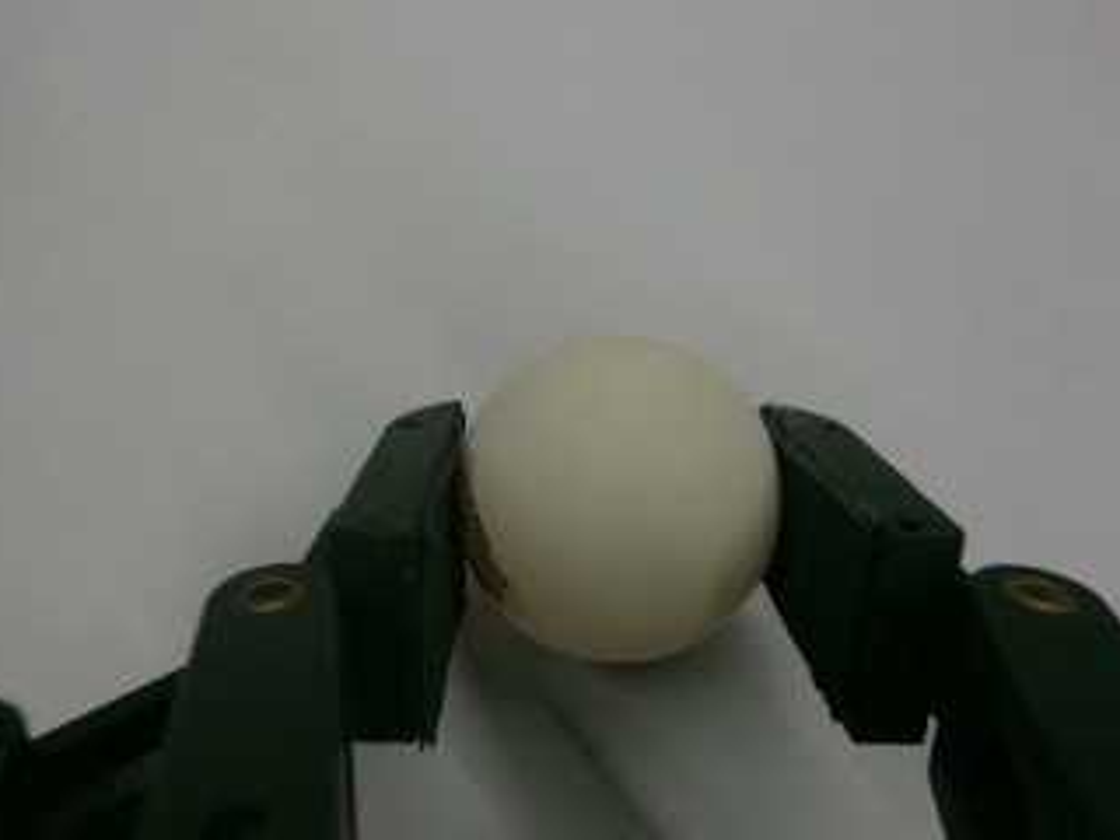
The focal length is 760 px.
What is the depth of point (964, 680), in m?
0.068
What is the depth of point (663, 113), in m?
0.157
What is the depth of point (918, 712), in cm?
7.4
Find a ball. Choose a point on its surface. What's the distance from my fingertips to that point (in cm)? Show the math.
Where the fingertips would meet: pixel (608, 463), depth: about 11.2 cm
Ball: pixel (621, 498), depth: about 7.2 cm
Ahead = object depth - fingertip depth = 7.2 - 11.2 = -4.0 cm
Right of the fingertips: about -0.2 cm
Down from the fingertips: about 0.1 cm
Distance = sqrt(ahead^2 + right^2 + down^2) = sqrt((-4.0)^2 + (-0.2)^2 + 0.1^2) = 4.0 cm
